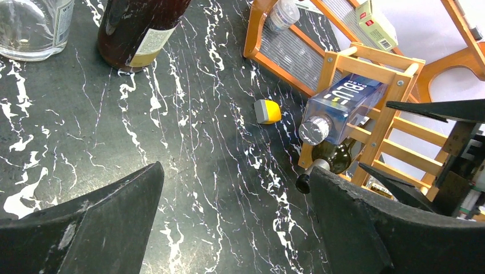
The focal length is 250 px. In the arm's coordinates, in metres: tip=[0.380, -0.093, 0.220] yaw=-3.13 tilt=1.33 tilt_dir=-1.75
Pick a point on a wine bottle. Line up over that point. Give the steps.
Wine bottle: at (140, 21)
Spot straight below the gripper: (133, 204)
Error right in the picture ≈ -0.052 m, ignoring height (the point only appears right of the landing spot because of the viewpoint)
Error up in the picture ≈ 0.172 m
Picture right, in the arm's axes = (cos(yaw), sin(yaw)) = (cos(-3.13), sin(-3.13)) = (-1.000, -0.012)
Picture up, in the arm's axes = (-sin(yaw), cos(yaw)) = (0.012, -1.000)
Move = error right × picture right + error up × picture up = -0.052 × (-1.000, -0.012) + 0.172 × (0.012, -1.000) = (0.054, -0.171) m
Target = tip + move = (0.380, -0.093) + (0.054, -0.171) = (0.434, -0.264) m
Distance to move = √(0.054² + (-0.171)²) = 0.179 m
Lined up before moving (within 0.02 m)? 0.179 ≥ 0.02, so no
